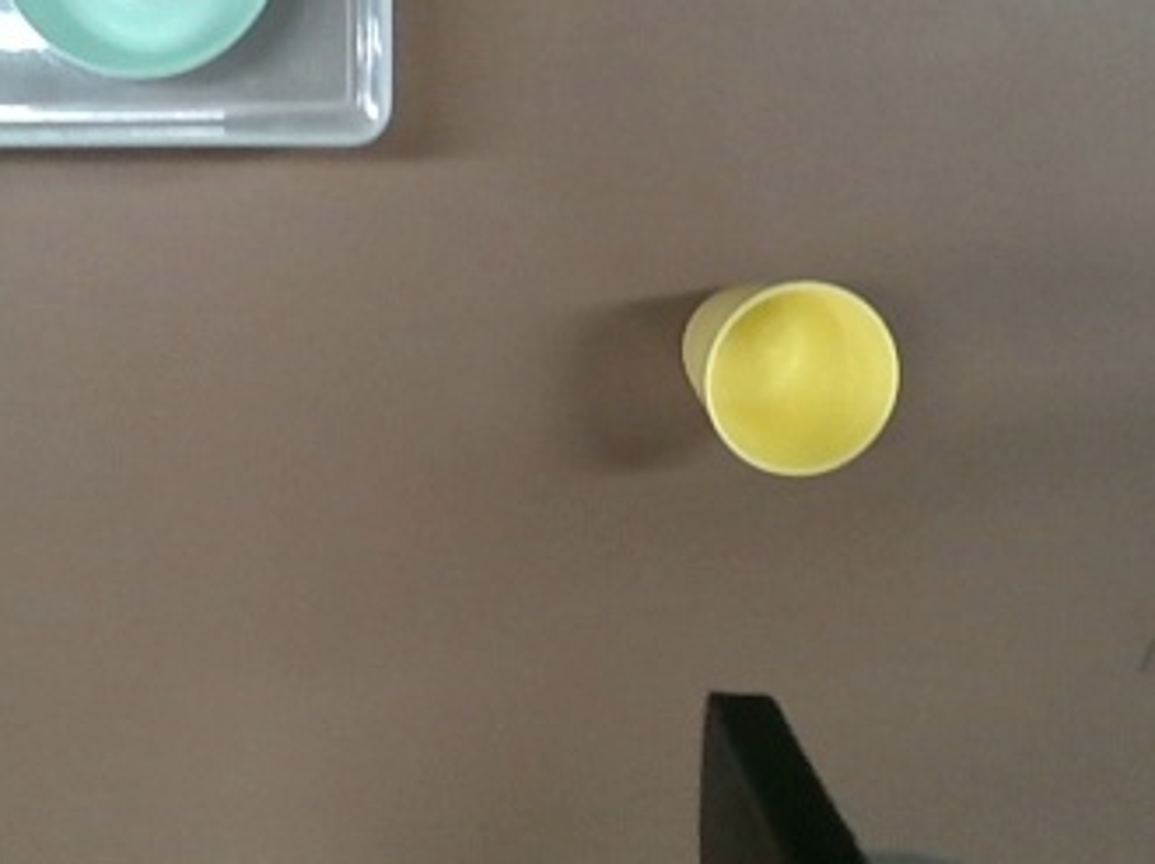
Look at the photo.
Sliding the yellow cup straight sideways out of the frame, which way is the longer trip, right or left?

Left

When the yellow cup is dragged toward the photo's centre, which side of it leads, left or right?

Left

